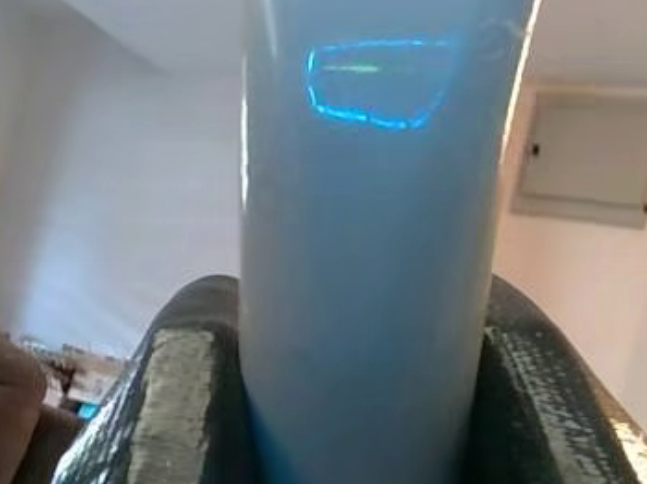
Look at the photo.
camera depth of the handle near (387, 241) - 6 cm
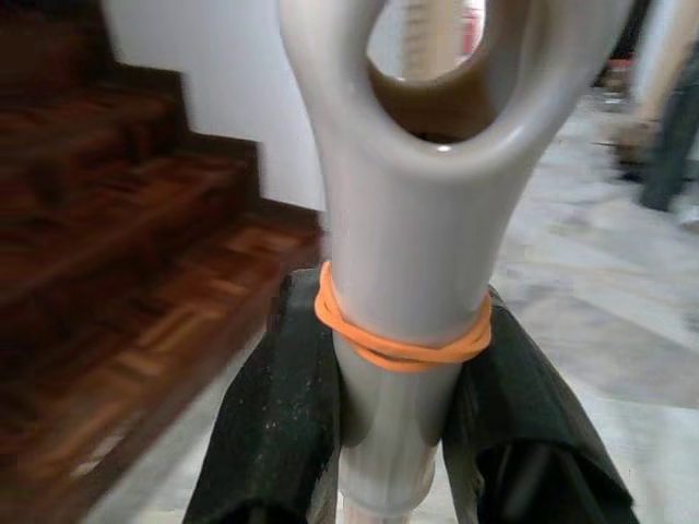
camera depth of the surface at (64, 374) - 82 cm
